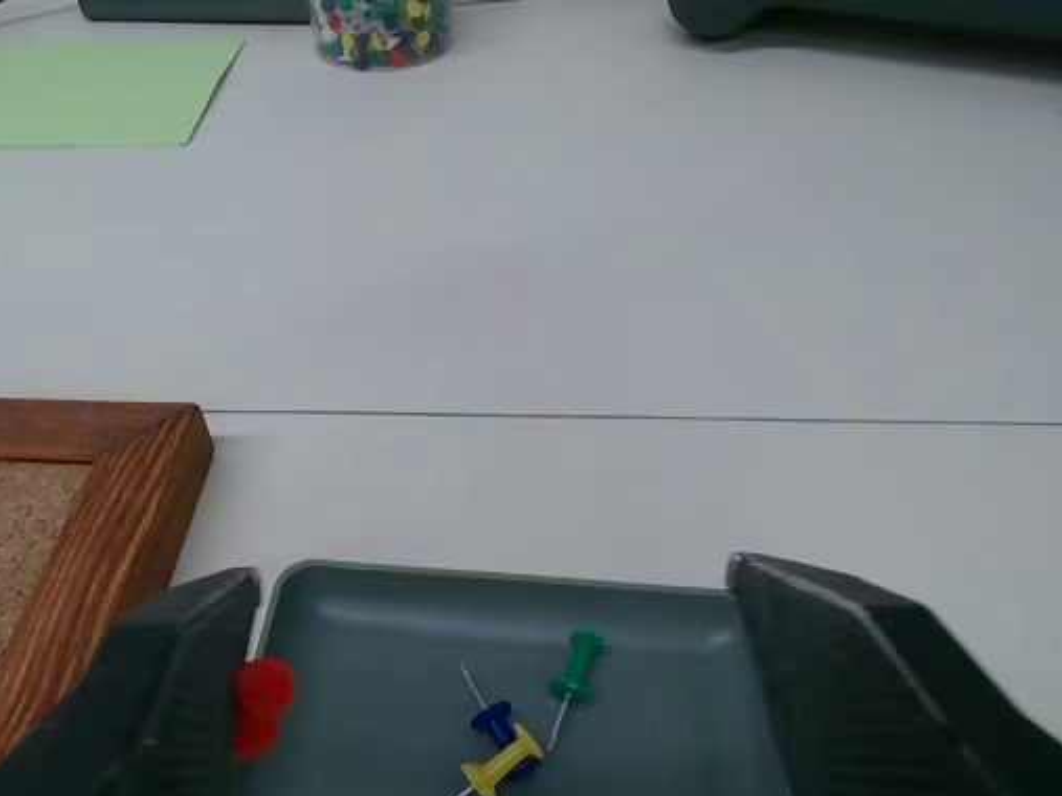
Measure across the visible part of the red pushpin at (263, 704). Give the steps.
Real span ≈ 1.1 cm
Opposite edges: (262, 755), (265, 657)
Span in the image = √((265 − 262)² + (755 − 657)²) = 98 px
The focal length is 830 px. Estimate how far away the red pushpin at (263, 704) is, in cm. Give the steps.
Distance from the camera = focal length × real span ÷ span in the image = 830 × 1.1 ÷ 98 = 9.3 cm
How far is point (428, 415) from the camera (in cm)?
21.2
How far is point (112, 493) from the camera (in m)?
0.176
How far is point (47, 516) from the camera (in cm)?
17.7
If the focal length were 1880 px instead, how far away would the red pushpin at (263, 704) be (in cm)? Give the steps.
Distance from the camera = focal length × real span ÷ span in the image = 1880 × 1.1 ÷ 98 = 21.1 cm
